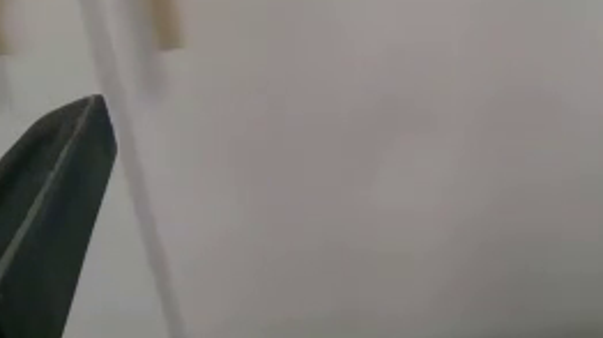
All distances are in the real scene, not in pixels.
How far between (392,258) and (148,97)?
0.637 ft

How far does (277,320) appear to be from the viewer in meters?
0.531

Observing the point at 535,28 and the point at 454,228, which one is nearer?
the point at 535,28

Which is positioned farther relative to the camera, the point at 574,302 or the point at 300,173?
the point at 574,302

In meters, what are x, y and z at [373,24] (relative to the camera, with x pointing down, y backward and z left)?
(-0.073, -0.375, -0.037)

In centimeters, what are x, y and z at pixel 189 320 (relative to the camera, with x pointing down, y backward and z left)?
(10.6, -52.8, 7.7)

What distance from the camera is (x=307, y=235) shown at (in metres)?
0.475

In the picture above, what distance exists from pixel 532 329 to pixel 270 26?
12.62 inches

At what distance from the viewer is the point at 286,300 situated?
1.692 ft

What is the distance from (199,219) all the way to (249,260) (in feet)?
0.158

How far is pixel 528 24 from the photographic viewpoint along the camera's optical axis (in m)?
0.375

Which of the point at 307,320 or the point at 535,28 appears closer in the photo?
the point at 535,28

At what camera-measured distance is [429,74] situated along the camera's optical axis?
0.395 meters

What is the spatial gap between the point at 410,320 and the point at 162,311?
0.175 metres

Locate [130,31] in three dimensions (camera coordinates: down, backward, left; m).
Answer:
(-0.069, -0.374, 0.085)

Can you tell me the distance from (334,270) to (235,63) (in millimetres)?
173

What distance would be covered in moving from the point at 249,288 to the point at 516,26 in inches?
9.79

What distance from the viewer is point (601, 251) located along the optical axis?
1.617ft

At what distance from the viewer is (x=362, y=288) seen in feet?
1.674

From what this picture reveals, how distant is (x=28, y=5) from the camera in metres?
0.364

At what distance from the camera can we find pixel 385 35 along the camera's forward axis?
37.9 cm
